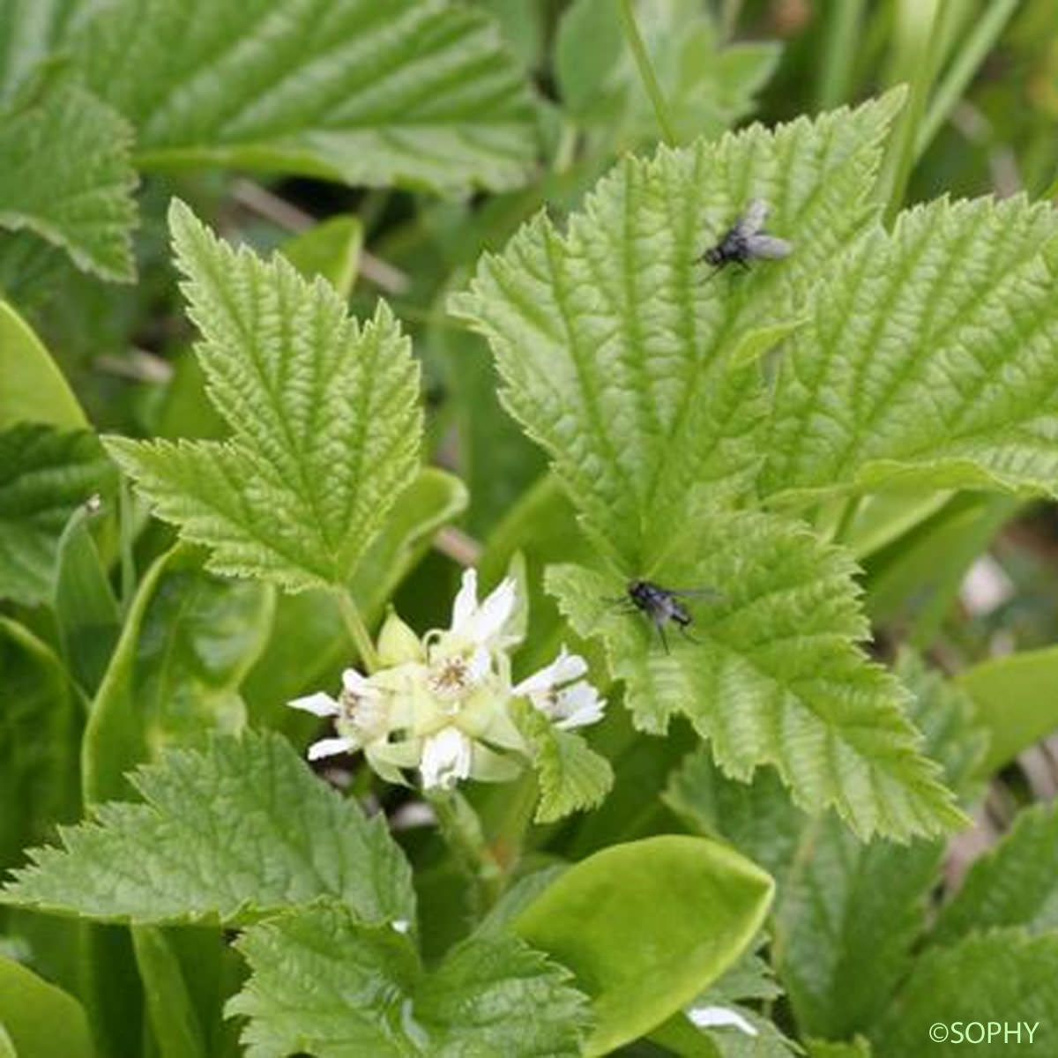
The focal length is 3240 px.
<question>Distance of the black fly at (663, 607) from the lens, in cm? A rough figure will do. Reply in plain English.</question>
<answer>The range from the camera to the black fly at (663, 607) is 32 cm.</answer>
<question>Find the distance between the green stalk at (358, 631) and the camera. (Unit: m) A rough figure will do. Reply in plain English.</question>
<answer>In camera coordinates, the green stalk at (358, 631) has a depth of 0.33 m.</answer>
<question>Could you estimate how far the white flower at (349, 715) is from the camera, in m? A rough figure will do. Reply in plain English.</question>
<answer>The white flower at (349, 715) lies at roughly 0.32 m from the camera.</answer>
